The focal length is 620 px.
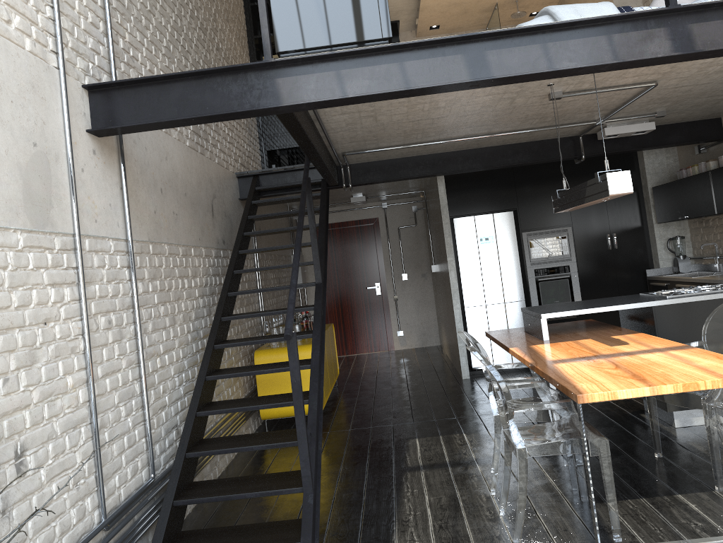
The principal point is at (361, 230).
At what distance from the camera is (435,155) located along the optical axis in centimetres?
635

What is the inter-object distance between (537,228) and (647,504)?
4.42 metres

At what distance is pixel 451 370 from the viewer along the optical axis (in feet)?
25.9

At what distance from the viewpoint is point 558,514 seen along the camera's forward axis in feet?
10.8

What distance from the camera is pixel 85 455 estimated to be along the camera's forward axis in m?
2.76

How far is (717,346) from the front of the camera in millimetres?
3920

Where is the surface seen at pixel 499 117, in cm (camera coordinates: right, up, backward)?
(110, 91, -500)

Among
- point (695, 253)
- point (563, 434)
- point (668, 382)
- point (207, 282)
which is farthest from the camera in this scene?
point (695, 253)

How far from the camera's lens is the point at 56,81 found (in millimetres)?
2914

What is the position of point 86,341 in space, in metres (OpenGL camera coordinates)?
(-1.26, -0.51, -2.87)

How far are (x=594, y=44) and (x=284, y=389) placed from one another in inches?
155

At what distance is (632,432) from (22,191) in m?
4.21

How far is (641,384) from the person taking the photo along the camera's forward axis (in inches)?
112

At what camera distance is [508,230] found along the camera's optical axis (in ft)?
24.3

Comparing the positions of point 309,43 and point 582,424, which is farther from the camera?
point 309,43

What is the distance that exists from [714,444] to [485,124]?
2900 millimetres

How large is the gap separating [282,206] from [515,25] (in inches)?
199

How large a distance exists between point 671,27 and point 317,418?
2.82 meters

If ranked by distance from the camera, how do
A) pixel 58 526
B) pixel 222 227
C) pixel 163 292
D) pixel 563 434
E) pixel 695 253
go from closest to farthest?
pixel 58 526
pixel 563 434
pixel 163 292
pixel 222 227
pixel 695 253

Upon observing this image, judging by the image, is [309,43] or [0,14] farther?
[309,43]

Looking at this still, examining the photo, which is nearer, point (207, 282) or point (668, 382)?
point (668, 382)

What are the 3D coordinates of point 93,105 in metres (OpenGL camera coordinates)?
(-1.38, 0.64, -3.22)

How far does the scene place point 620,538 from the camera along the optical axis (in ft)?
9.58
